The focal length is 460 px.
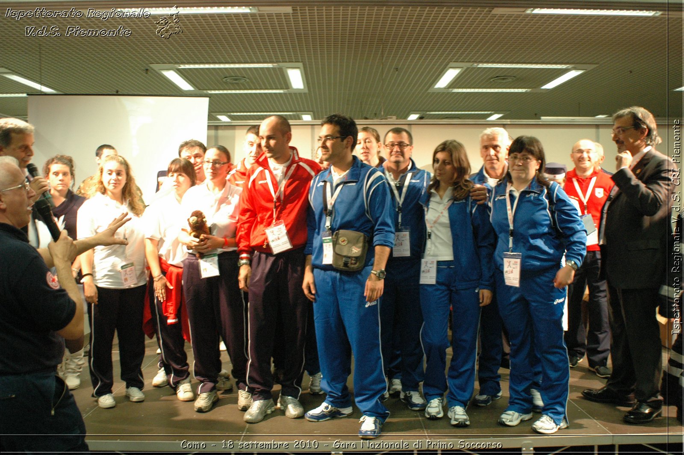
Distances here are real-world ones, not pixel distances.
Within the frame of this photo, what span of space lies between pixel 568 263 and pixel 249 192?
6.01ft

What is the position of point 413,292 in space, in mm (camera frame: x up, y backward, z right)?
(-393, -2760, 432)

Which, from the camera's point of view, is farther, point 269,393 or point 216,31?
point 216,31

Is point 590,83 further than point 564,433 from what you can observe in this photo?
Yes

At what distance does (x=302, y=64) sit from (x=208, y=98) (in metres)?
1.76

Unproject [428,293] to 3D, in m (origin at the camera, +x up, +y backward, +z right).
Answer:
(-0.38, -2.61, 0.49)

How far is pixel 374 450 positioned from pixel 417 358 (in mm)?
621

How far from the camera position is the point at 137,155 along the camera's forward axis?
4.17m

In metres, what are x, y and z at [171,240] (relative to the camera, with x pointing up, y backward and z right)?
(-0.09, -2.99, -1.12)

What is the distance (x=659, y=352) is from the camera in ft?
8.43

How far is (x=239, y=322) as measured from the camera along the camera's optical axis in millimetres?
2828

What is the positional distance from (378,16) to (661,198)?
122 inches

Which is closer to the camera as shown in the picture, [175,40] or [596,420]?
[596,420]

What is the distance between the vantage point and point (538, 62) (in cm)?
600

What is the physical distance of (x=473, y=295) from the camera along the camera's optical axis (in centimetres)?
259

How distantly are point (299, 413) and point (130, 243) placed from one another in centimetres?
151

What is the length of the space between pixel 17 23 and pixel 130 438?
3334 millimetres

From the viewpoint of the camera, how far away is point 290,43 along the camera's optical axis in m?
5.09

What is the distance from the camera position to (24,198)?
1728mm

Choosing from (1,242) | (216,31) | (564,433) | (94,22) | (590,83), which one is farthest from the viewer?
(590,83)

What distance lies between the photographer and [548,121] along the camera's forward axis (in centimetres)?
517

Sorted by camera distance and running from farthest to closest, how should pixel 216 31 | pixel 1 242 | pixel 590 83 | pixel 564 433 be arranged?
pixel 590 83 > pixel 216 31 > pixel 564 433 > pixel 1 242

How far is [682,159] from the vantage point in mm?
2965
